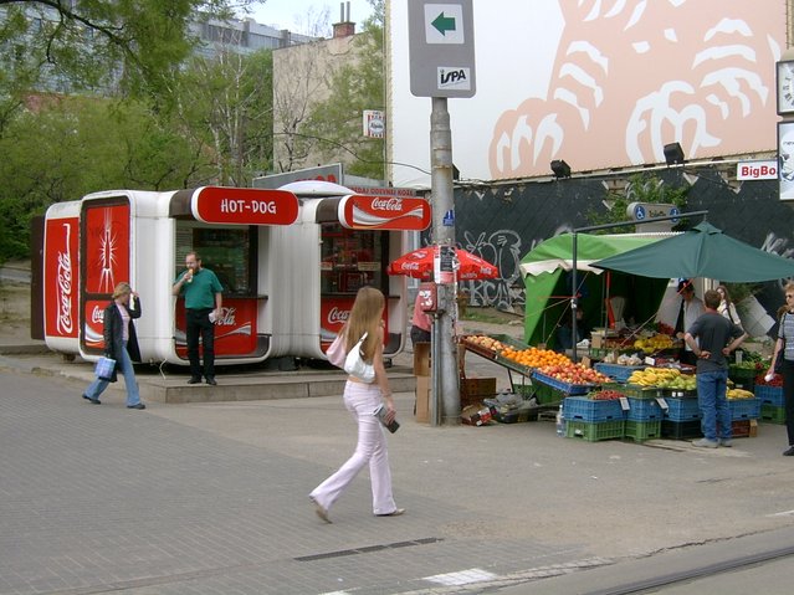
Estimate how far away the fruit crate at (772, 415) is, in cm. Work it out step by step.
Endpoints: (760, 414), (784, 414)
Actual size: about 32.9 cm
Size in the image = 784 - 760 = 24 px
Focal length: about 1010 px
Distance from the camera = focal length * actual size / size in the image = 1010 * 32.9 / 24 = 1384.5 cm
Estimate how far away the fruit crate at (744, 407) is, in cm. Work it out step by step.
Endpoints: (729, 409), (760, 409)
Actual size: about 36.9 cm
Size in the image = 760 - 729 = 31 px
Distance from the camera = focal length * actual size / size in the image = 1010 * 36.9 / 31 = 1202.2 cm
